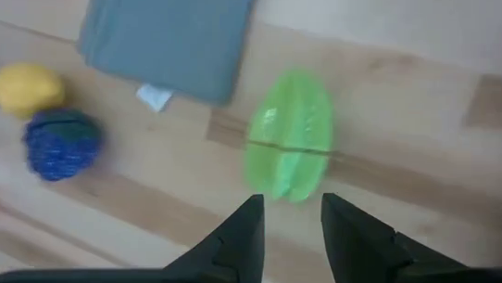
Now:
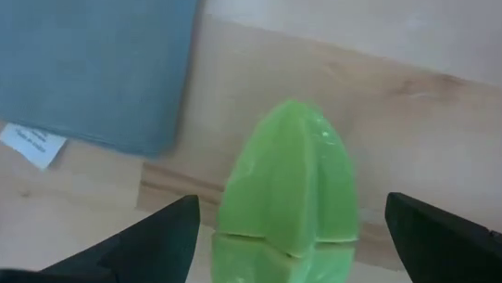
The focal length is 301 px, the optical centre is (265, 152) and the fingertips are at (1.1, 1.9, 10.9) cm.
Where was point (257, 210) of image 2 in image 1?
[269, 126]
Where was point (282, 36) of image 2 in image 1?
[301, 32]
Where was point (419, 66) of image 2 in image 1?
[388, 49]
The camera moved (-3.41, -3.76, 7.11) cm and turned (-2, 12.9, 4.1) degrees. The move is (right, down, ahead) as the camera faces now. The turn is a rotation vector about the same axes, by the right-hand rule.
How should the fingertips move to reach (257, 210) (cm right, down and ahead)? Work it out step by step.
Same point in image 1: (269, 126)
Lens distortion: small
With the camera's turn undone = (269, 126) rotated by (2, -12.9, -4.1) degrees = (198, 117)
Parallax in y = 117 - 210 = -93 px
Pixels from centre = 117 - 152 = -35 px
Depth = (focal length * move down - pixels from centre * move ahead) / parallax = (301 * (-3.76) - (-35) * 7.11) / (-93) = (-1131.76 - (-248.85)) / (-93) = -882.91 / (-93) = 9.5 cm
Right of the camera = (x - centre x) * depth / focal length = (257 - 265) * 9.5 / 301 = -0.3 cm
Down from the camera = (y - centre y) * depth / focal length = (210 - 152) * 9.5 / 301 = 1.8 cm
Offset = (right, down, depth) - fingertips = (-0.3, 1.8, 9.5) - (1.1, 1.9, 10.9) = (-1.4, -0.1, -1.4) cm
If I closed now, would that point be between the fingertips? yes
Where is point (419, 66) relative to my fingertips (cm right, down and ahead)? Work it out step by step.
Same point in image 1: (388, 49)
Lens distortion: small
With the camera's turn undone = (388, 49) rotated by (2, -12.9, -4.1) degrees = (308, 38)
Parallax in x = 308 - 419 = -111 px
Pixels from centre = 308 - 265 = 43 px
Depth = (focal length * move right - pixels from centre * move ahead) / parallax = (301 * (-3.41) - 43 * 7.11) / (-111) = (-1026.41 - 305.73) / (-111) = -1332.14 / (-111) = 12.0 cm
Right of the camera = (x - centre x) * depth / focal length = (419 - 265) * 12.0 / 301 = 6.1 cm
Down from the camera = (y - centre y) * depth / focal length = (66 - 152) * 12.0 / 301 = -3.4 cm
Offset = (right, down, depth) - fingertips = (6.1, -3.4, 12.0) - (1.1, 1.9, 10.9) = (5.0, -5.3, 1.1) cm
If I closed now, would that point be between the fingertips? no
